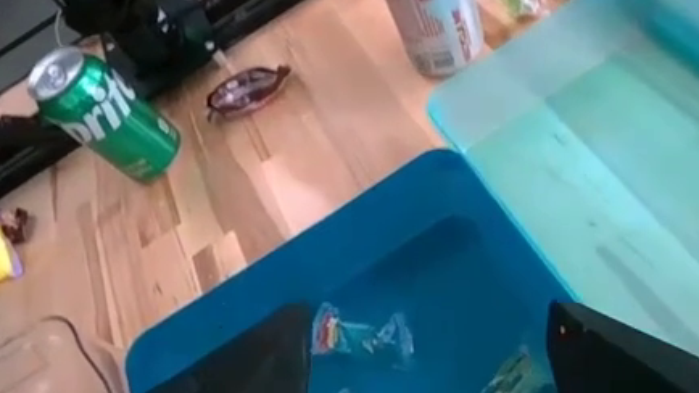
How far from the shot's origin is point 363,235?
36.0 centimetres

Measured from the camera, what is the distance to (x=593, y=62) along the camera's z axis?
39.5cm

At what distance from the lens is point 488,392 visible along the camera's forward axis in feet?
0.977

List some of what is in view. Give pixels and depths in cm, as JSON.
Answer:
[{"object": "blue bin", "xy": [219, 318], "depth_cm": 36.2}]

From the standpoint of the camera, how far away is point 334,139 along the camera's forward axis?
462mm

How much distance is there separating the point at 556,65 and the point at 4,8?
343.5 cm

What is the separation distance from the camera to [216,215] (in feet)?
1.543

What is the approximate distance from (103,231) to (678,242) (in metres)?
0.485

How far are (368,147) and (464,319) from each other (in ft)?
0.568

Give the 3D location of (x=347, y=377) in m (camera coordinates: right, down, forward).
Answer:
(-0.001, 0.123, 0.347)

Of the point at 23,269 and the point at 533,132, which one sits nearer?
the point at 533,132

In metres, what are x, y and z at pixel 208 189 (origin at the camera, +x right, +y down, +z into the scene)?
(-0.128, -0.006, 0.490)

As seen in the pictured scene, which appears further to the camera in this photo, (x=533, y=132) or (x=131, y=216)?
(x=131, y=216)

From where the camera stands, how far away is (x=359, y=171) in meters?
0.434

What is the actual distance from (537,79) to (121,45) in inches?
15.75

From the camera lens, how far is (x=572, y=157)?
1.205 feet

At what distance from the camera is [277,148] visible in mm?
482

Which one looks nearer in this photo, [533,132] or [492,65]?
[492,65]
